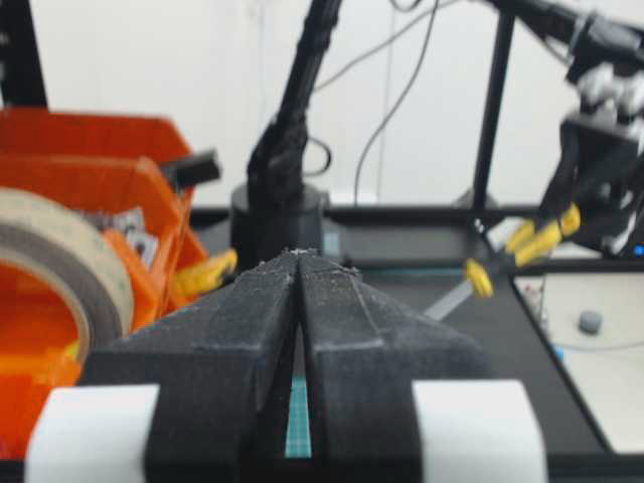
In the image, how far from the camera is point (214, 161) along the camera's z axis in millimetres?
469

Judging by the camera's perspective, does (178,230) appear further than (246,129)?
No

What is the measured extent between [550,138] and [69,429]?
181.5 centimetres

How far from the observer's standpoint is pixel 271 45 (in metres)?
1.386

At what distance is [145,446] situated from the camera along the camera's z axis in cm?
6.4

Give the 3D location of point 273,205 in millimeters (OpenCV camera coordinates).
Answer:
(-46, -39, 794)

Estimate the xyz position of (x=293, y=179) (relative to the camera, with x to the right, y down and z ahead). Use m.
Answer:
(-0.021, -0.072, 0.795)

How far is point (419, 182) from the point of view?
1695mm

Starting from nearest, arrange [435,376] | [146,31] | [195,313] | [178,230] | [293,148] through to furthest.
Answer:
[435,376] → [195,313] → [178,230] → [293,148] → [146,31]

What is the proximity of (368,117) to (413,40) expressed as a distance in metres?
0.202

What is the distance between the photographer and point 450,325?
29.71 inches

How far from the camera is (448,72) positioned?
1.567m

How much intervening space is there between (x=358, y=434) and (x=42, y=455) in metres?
0.032

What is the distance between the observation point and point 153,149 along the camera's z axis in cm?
52.3

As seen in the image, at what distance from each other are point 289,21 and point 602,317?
137.2cm

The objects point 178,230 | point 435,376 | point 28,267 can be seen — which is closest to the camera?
point 435,376

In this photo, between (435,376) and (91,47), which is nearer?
(435,376)

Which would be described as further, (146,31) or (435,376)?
(146,31)

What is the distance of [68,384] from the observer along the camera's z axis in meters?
0.252

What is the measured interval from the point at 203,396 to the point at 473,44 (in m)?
1.598

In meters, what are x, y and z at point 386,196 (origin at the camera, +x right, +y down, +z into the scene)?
(0.205, -0.109, 1.708)

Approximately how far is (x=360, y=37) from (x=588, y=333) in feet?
3.851

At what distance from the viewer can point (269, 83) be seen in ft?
4.683
